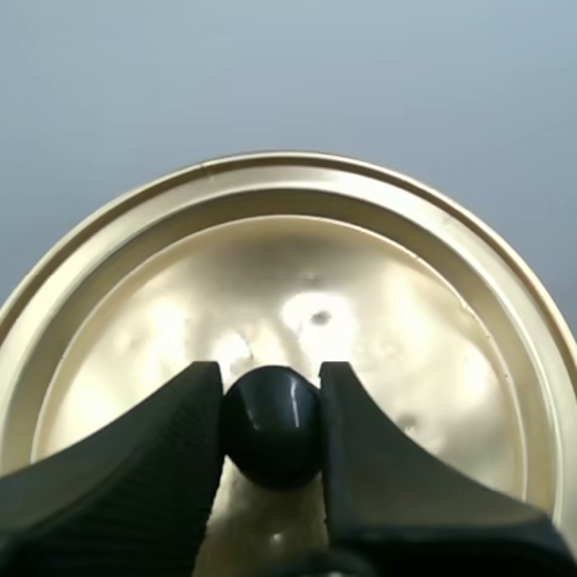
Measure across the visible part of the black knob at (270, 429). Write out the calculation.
Real span ≈ 2.8 cm
Endpoints: (270, 366), (270, 488)
Span in the image = 488 - 366 = 122 px
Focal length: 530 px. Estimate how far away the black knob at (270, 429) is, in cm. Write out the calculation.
Depth = focal length * real span / span in the image = 530 * 2.8 / 122 = 12.2 cm
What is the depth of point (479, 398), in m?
0.148
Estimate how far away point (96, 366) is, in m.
0.153
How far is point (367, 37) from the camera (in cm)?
37.8
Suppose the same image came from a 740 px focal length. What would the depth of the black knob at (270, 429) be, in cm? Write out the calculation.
Depth = focal length * real span / span in the image = 740 * 2.8 / 122 = 17.0 cm
